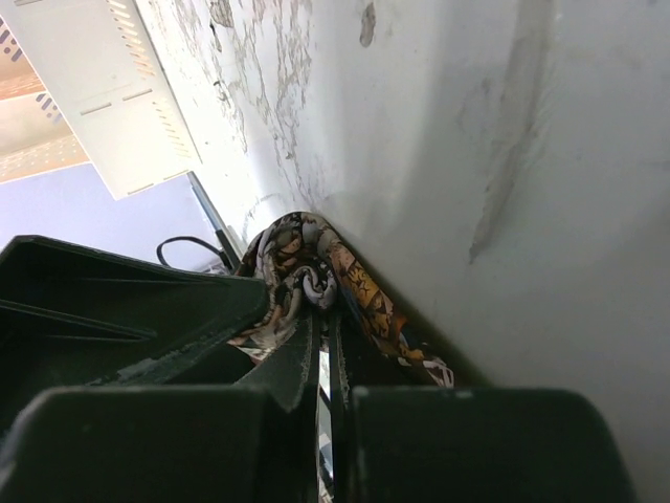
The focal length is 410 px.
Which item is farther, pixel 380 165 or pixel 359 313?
pixel 359 313

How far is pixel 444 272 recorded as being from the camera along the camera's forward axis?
77 millimetres

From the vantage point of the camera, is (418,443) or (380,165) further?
(380,165)

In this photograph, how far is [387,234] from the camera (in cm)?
9.1

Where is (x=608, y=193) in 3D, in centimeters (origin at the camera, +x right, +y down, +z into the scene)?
(2.7, -0.6, 4.0)

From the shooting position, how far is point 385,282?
0.106 m

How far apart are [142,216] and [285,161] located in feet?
2.243

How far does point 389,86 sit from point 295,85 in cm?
4.2

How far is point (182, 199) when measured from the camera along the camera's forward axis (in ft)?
2.488

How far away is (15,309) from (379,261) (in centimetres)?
10.2

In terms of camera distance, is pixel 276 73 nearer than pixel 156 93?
Yes

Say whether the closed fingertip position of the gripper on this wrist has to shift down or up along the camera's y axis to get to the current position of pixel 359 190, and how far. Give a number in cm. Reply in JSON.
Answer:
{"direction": "up", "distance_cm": 3.5}

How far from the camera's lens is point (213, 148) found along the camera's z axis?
28.6 cm

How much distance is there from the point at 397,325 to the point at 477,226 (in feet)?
0.141

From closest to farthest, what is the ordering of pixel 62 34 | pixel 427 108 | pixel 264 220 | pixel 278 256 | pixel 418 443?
1. pixel 418 443
2. pixel 427 108
3. pixel 278 256
4. pixel 264 220
5. pixel 62 34

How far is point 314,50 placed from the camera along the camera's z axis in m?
0.083

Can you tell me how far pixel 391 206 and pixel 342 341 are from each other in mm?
38

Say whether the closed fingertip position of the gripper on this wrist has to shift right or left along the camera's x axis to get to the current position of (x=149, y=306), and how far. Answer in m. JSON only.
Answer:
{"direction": "left", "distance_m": 0.055}

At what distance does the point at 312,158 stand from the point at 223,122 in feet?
0.376

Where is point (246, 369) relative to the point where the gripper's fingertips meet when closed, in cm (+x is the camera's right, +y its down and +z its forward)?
(-3.1, 2.4, 0.7)

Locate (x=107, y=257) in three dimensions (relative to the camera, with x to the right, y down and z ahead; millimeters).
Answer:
(-72, 2, 129)

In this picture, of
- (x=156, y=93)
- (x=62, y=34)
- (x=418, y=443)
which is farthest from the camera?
(x=156, y=93)

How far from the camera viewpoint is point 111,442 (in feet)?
0.103

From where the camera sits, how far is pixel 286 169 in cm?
14.2

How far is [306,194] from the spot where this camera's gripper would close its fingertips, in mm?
43

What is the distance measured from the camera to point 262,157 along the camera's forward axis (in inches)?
6.60

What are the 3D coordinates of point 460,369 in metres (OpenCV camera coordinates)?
(0.028, 0.026, 0.089)
